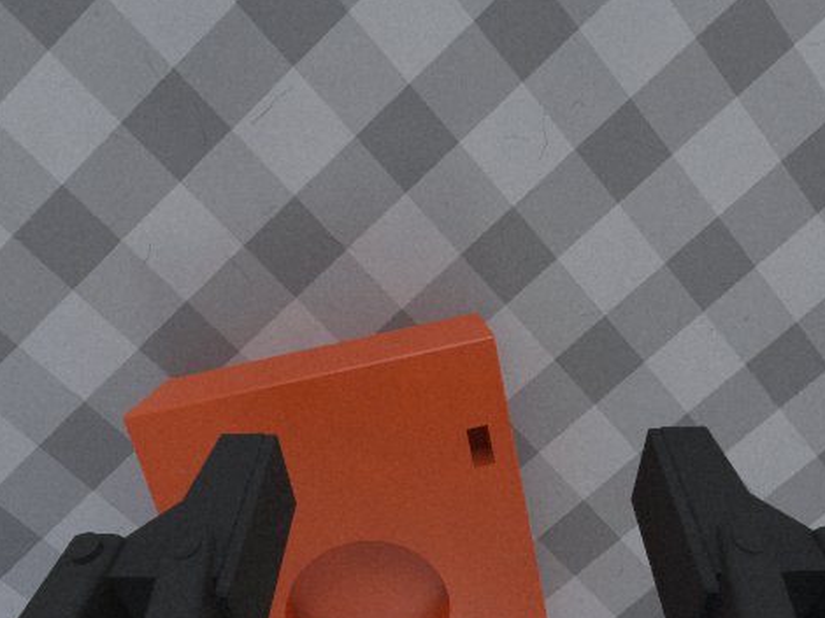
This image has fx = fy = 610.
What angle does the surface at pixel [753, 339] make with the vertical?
90°
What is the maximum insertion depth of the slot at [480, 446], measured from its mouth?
1.0 cm
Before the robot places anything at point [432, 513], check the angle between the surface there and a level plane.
0°
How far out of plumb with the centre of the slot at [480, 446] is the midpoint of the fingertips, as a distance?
1.2 cm
